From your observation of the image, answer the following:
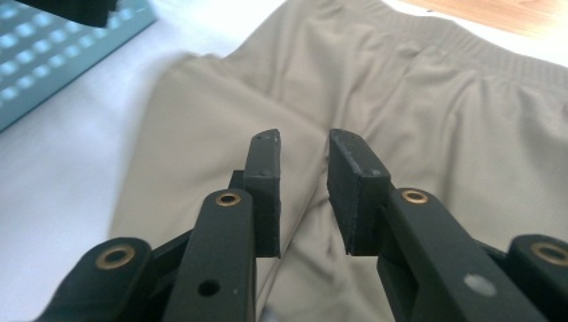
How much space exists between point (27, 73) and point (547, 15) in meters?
0.458

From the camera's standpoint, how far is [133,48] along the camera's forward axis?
0.950 ft

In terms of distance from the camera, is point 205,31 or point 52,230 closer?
point 52,230

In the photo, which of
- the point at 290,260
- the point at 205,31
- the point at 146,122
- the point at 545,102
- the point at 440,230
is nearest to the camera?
the point at 440,230

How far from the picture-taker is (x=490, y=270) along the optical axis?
0.168ft

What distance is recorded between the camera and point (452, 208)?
15.8cm

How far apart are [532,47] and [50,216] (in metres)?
0.372

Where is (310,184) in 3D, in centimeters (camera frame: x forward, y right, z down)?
(17.4, 1.6, 1.4)

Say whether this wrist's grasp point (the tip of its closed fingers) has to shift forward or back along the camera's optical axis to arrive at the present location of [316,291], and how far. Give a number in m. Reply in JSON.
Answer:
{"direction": "forward", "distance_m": 0.023}

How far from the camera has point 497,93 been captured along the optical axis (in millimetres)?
192

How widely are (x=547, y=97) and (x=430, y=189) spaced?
10.1 centimetres

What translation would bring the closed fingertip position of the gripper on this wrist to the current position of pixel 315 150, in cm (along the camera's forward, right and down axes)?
(7.7, 1.2, -1.3)

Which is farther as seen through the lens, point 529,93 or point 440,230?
point 529,93

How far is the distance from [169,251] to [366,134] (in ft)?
0.495

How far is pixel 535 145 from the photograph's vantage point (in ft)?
0.566

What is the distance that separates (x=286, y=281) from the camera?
14.3 cm

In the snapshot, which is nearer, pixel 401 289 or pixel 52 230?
pixel 401 289

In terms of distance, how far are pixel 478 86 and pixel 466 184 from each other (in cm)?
7.8

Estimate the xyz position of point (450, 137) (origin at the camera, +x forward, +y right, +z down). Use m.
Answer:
(0.182, 0.105, -0.015)

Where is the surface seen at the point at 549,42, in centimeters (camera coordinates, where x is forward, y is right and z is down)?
(24.5, 22.5, -10.0)

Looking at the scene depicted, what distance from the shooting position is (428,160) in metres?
0.179

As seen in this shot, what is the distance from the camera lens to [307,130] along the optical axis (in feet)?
0.657

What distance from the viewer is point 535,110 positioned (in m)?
0.182

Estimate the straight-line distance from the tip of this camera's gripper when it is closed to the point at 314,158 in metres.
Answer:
0.074

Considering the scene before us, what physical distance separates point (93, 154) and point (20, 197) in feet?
0.191

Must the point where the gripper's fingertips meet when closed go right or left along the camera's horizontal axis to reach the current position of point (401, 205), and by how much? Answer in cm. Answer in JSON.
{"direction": "right", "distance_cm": 2.0}

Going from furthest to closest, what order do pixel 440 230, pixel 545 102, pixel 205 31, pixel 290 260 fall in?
pixel 205 31 → pixel 545 102 → pixel 290 260 → pixel 440 230
